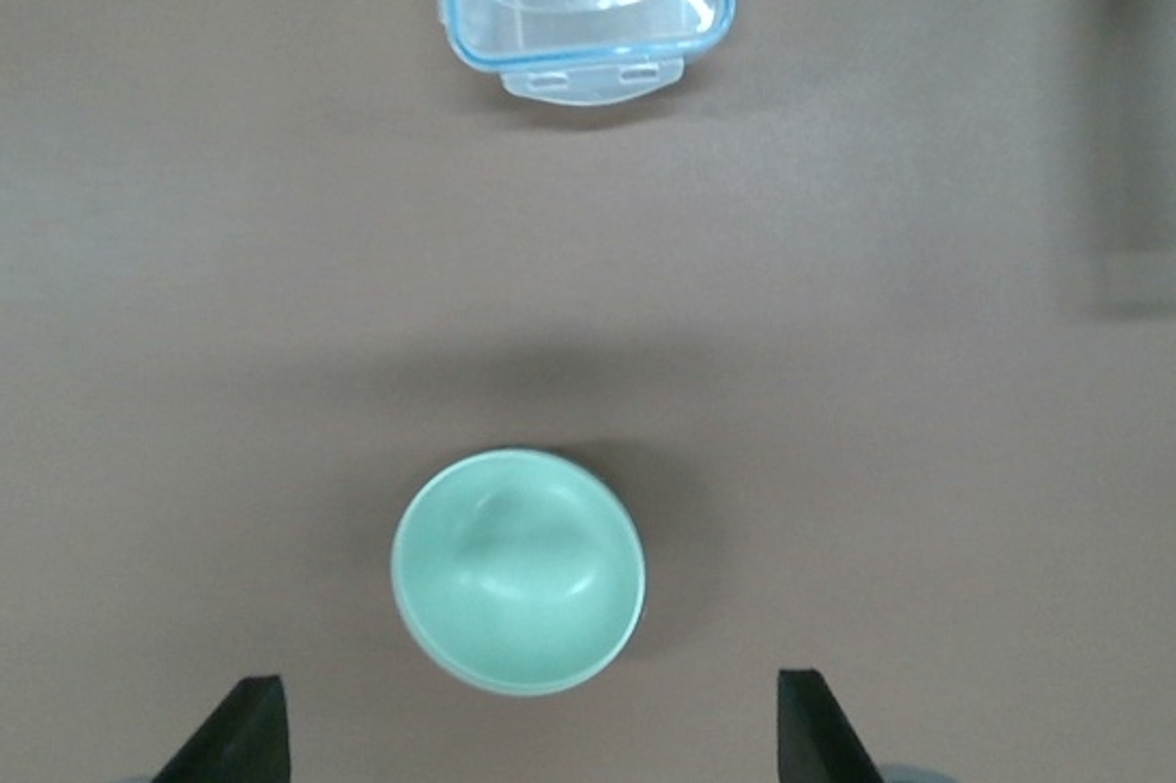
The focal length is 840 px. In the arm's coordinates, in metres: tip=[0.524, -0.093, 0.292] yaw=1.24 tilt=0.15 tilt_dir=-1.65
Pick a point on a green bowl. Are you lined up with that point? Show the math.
Green bowl: pixel (519, 558)
Spot straight below the gripper: (641, 408)
Offset right in the image ≈ -0.071 m
Offset up in the image ≈ -0.088 m
Image right, in the arm's axes = (cos(yaw), sin(yaw)) = (cos(1.24), sin(1.24)) = (0.325, 0.946)
Image up, in the arm's axes = (-sin(yaw), cos(yaw)) = (-0.946, 0.325)
Move = offset right · image right + offset up · image up = -0.071 · (0.325, 0.946) + (-0.088) · (-0.946, 0.325) = (0.060, -0.096) m
Goal = tip + move = (0.524, -0.093) + (0.060, -0.096) = (0.584, -0.189) m
Distance to move = √(0.060² + (-0.096)²) = 0.113 m
Lined up (within 0.02 m)? 0.113 ≥ 0.02, so no
